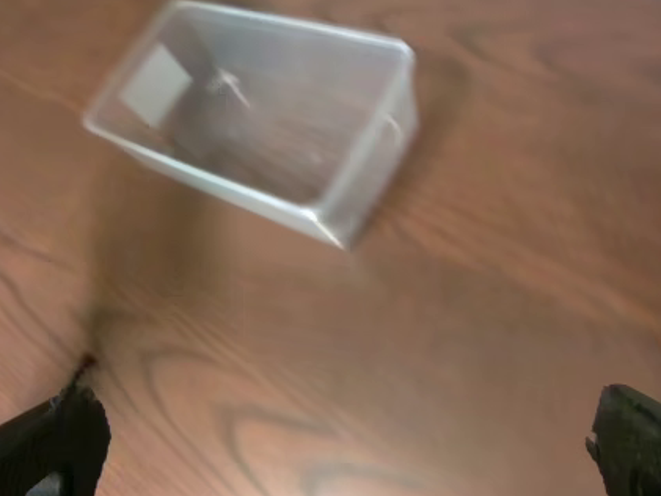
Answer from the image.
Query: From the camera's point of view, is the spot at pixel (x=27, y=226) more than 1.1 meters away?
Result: No.
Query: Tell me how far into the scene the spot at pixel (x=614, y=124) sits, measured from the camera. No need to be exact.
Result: About 0.45 meters.
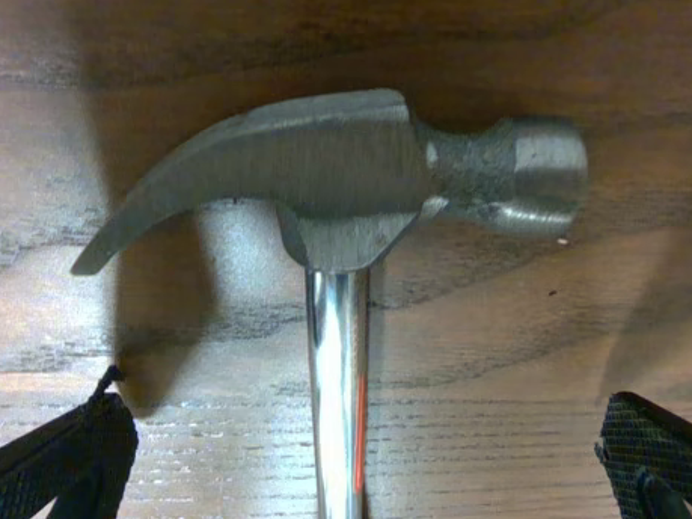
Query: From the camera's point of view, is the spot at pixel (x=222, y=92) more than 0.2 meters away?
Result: No.
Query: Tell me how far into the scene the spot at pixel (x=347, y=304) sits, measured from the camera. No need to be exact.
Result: About 0.08 meters.
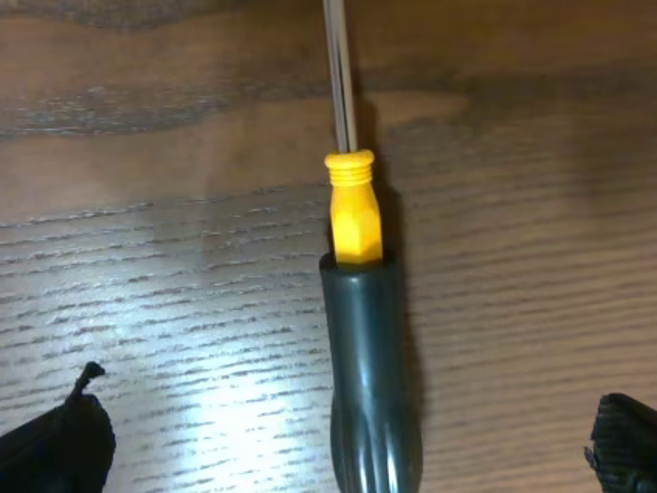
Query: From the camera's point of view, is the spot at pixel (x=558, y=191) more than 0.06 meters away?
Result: Yes.
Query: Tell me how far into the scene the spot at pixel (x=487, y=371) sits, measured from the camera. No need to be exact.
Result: About 0.14 meters.
